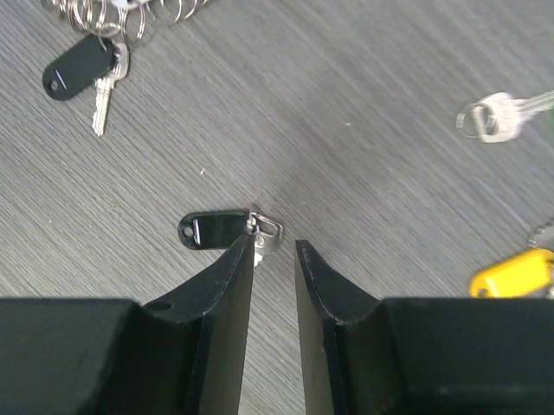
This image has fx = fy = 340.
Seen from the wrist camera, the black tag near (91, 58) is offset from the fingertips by 10.1 cm left.
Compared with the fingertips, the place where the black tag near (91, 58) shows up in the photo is higher.
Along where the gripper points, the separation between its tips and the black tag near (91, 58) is 10.0 cm.
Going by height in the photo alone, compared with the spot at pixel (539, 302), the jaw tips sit higher.
